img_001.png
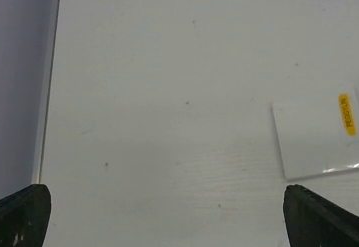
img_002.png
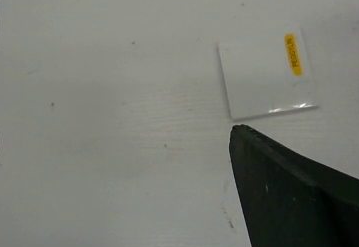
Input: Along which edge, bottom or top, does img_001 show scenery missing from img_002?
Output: Top.
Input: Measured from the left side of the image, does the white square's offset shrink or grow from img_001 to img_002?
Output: Shrink.
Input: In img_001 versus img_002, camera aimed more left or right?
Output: Left.
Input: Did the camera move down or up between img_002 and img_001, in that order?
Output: Up.
